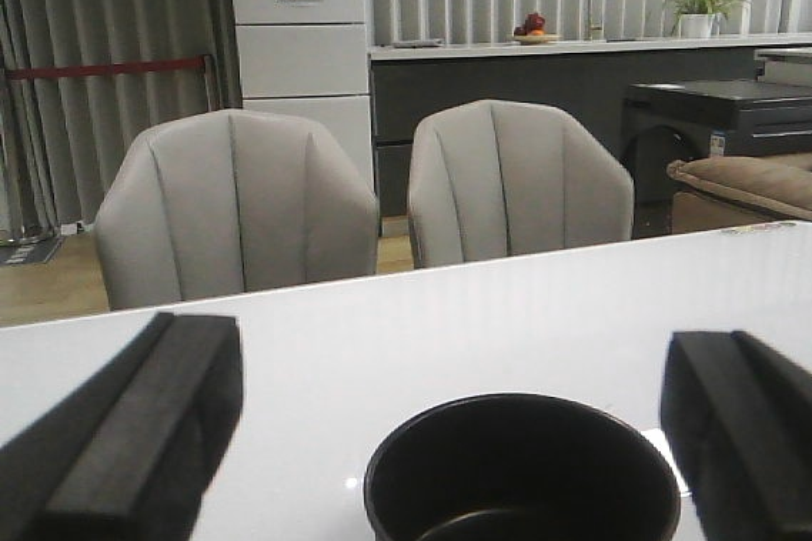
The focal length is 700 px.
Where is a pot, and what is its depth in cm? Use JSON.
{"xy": [523, 487], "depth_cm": 46.6}
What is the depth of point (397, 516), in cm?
42.4
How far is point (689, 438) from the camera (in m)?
0.095
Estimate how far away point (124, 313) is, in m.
0.807
